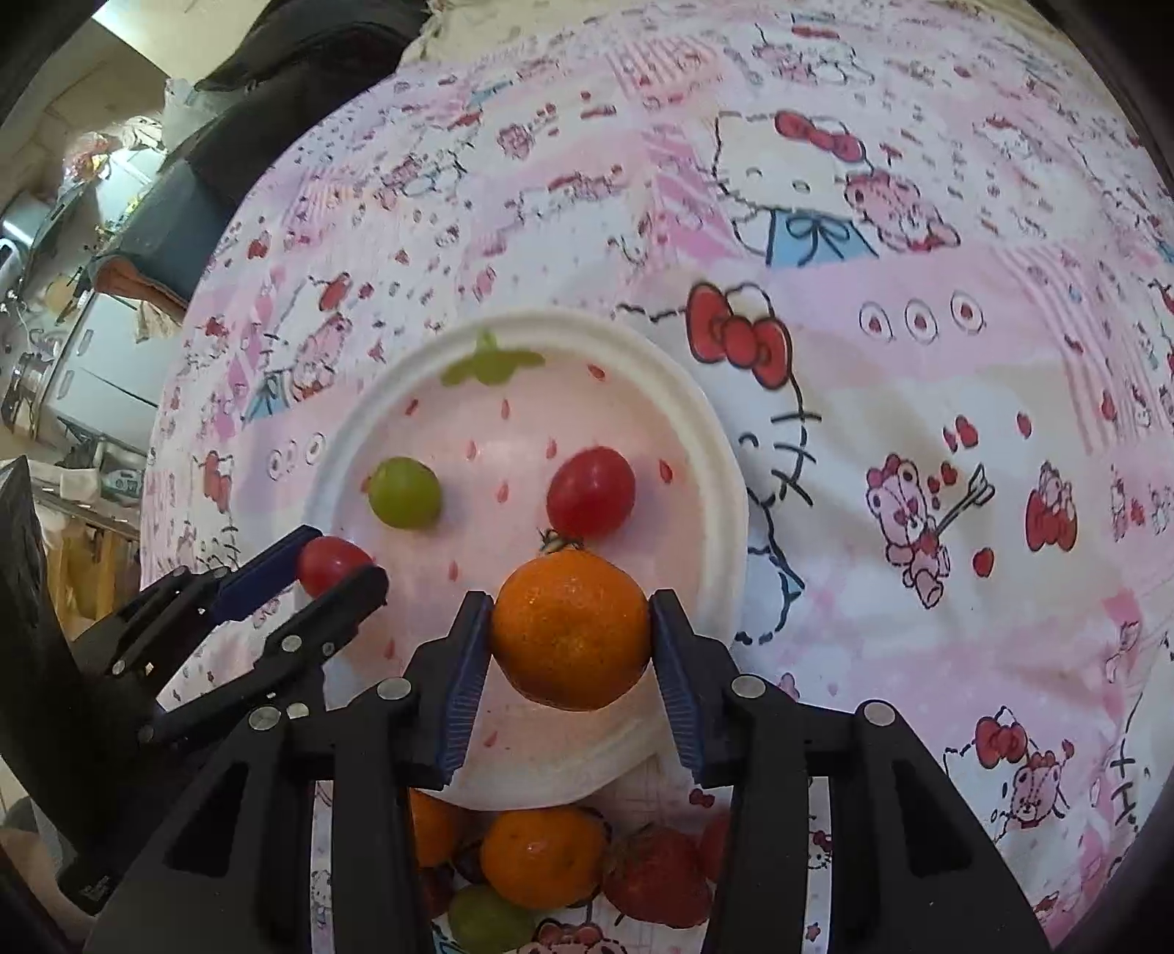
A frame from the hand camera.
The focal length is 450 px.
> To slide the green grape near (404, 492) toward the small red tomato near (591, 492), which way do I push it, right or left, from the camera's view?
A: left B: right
B
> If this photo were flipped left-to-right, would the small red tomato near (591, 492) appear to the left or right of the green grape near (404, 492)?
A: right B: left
B
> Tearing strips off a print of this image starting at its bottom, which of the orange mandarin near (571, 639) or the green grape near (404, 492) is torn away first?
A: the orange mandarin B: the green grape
A
